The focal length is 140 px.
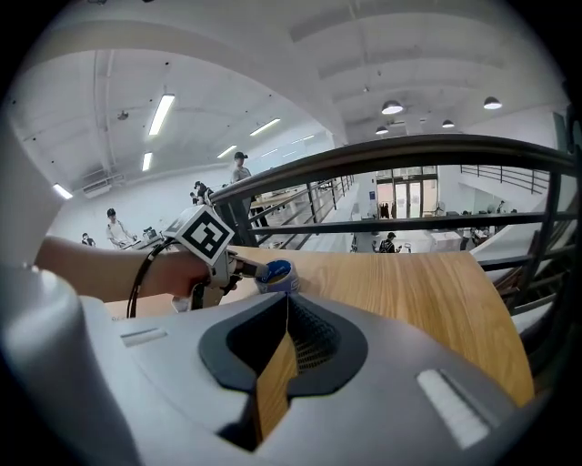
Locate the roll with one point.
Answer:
(275, 270)

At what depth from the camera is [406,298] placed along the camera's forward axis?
19.1cm

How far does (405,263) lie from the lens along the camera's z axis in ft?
0.882

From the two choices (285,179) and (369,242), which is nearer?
(285,179)

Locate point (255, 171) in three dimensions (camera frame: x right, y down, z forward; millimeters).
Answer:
(-1600, -2649, 5945)

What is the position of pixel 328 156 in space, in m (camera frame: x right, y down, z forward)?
(0.108, -0.206, 0.354)

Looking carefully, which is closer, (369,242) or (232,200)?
(232,200)

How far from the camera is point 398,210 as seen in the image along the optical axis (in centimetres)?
693.1

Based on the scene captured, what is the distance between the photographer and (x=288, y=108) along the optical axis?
13.355ft

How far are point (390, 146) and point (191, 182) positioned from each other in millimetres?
7037

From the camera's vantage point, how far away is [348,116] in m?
5.171

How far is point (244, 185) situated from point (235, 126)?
6.037 metres

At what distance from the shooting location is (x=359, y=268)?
0.299 meters

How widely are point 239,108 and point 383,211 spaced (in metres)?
8.726

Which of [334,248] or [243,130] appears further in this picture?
[243,130]

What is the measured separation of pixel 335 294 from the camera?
0.251m

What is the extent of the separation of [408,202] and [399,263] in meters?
9.173

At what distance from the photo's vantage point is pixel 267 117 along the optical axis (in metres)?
4.420
